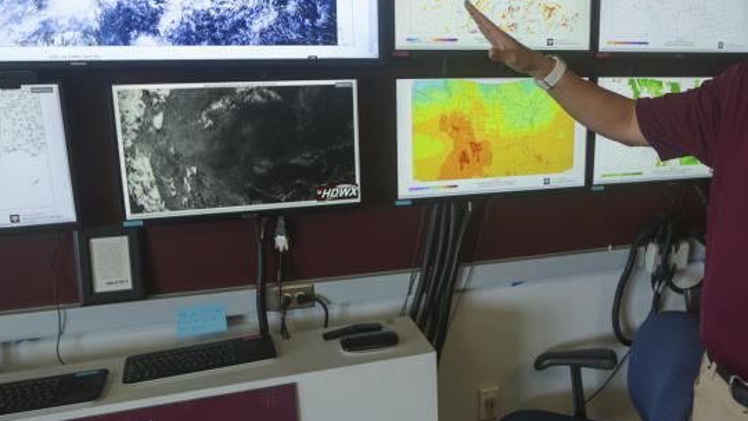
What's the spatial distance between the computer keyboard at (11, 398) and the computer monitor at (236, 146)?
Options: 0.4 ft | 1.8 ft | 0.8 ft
1.8 ft
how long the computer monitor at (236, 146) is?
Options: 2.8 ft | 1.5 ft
1.5 ft
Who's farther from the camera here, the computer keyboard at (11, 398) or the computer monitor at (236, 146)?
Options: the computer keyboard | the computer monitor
the computer monitor
